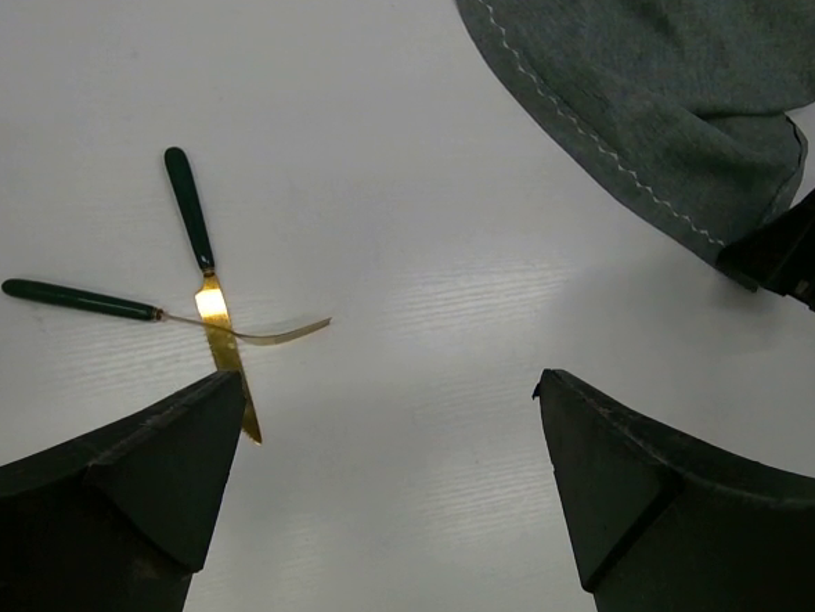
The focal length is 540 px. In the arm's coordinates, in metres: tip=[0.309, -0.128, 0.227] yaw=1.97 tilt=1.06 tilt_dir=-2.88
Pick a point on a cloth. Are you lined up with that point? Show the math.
Cloth: at (664, 82)
Spot straight below the gripper: (326, 393)
Gap right in the picture ≈ 0.267 m
Gap up in the picture ≈ 0.251 m
Picture right, in the arm's axes = (cos(yaw), sin(yaw)) = (cos(1.97), sin(1.97)) = (-0.389, 0.921)
Picture up, in the arm's axes = (-sin(yaw), cos(yaw)) = (-0.921, -0.389)
Move = gap right * picture right + gap up * picture up = 0.267 * (-0.389, 0.921) + 0.251 * (-0.921, -0.389) = (-0.335, 0.148) m
New position = tip + move = (0.309, -0.128) + (-0.335, 0.148) = (-0.026, 0.020) m
Distance to move = sqrt((-0.335)^2 + 0.148^2) = 0.366 m
Lined up (within 0.02 m)? 0.366 >= 0.02, so no
